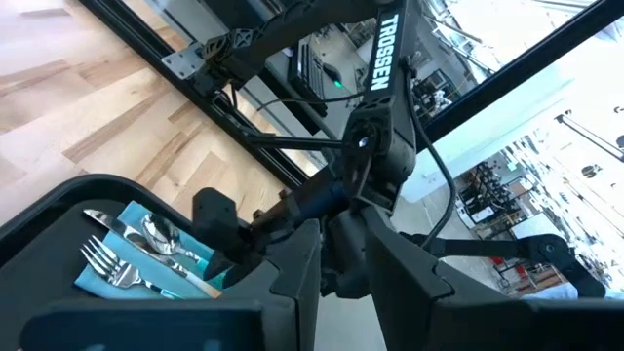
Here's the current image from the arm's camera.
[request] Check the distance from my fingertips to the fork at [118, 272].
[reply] Around 32.0 centimetres to the fork at [118, 272].
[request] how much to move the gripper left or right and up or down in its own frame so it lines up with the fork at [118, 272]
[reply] The alignment correction needed for the fork at [118, 272] in gripper coordinates is 21.8 centimetres to the left and 14.9 centimetres down.
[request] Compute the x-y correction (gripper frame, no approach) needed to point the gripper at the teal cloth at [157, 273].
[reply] Shift 19.2 centimetres to the left and 16.9 centimetres down.
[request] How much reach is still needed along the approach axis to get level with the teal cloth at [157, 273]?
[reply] 20.6 centimetres more.
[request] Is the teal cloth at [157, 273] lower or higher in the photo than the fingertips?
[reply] The teal cloth at [157, 273] is lower in the photo.
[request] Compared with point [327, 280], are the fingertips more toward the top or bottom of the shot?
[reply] The fingertips are closer to the top edge than point [327, 280].
